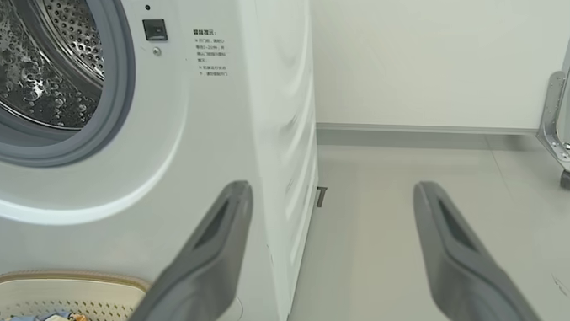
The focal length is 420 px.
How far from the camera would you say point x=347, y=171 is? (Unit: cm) Approximately 106.1 centimeters.
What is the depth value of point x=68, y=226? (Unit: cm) About 54.8 centimeters from the camera.
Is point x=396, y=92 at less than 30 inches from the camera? No
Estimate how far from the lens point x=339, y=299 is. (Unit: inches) I'd say 27.2 inches.
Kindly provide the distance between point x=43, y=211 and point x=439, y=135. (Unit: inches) It's about 40.0 inches.
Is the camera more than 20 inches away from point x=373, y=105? Yes
